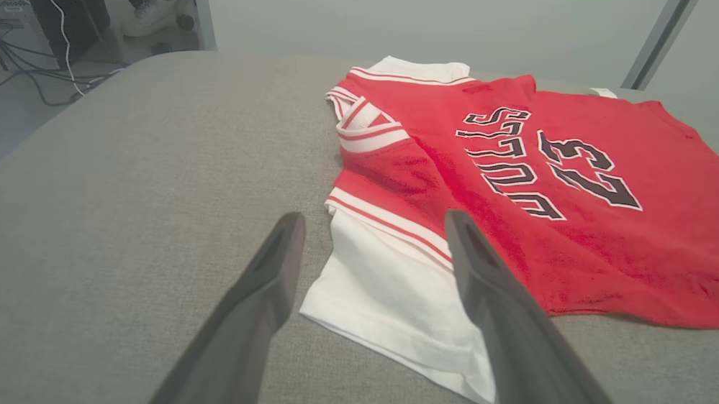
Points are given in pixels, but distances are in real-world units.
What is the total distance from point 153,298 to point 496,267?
0.220m

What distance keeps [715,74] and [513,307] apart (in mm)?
1131

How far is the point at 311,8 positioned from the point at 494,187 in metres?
0.666

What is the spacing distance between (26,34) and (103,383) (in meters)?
1.471

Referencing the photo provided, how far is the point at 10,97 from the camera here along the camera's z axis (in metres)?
1.184

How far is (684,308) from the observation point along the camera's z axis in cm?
22.5

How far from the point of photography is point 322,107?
38.2 centimetres

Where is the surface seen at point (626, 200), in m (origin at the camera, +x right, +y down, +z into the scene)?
(0.231, -0.001, 0.287)

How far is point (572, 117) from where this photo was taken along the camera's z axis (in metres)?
0.383

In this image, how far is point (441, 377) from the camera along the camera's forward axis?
202 mm

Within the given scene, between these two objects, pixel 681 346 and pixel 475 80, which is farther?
pixel 475 80

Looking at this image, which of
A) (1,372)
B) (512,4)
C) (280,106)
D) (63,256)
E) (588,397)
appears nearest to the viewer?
(588,397)

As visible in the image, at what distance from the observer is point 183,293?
0.228 m

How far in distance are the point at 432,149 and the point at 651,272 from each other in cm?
18.7

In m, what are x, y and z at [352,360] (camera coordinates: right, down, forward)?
(-0.004, 0.093, 0.208)

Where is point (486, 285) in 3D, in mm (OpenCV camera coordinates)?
(28, 18, 76)

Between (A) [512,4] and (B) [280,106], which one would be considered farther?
(A) [512,4]

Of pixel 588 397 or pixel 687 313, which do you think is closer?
pixel 588 397

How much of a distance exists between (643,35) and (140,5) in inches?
75.74

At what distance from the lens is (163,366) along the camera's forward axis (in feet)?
0.661

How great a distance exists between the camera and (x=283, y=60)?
1.592ft

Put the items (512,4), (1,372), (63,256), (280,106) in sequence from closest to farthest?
(1,372) → (63,256) → (280,106) → (512,4)

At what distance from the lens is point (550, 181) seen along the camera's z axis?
0.286 metres
